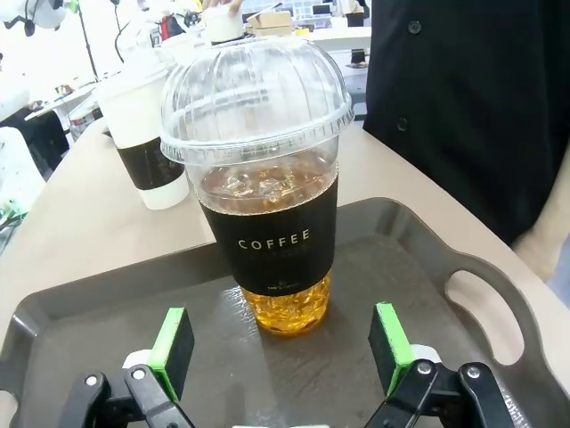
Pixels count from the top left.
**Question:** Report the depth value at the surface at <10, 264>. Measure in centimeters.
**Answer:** The surface at <10, 264> sits about 32.8 centimeters away.

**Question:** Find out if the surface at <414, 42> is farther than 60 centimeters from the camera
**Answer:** Nope.

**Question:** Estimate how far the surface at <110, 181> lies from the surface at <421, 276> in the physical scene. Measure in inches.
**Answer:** It comes to 18.4 inches.

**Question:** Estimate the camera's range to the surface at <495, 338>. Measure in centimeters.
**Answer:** About 18.2 centimeters from the camera.

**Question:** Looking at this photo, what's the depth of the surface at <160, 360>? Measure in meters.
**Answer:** The surface at <160, 360> sits about 0.098 meters away.

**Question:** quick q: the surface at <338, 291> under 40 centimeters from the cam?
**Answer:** Yep.

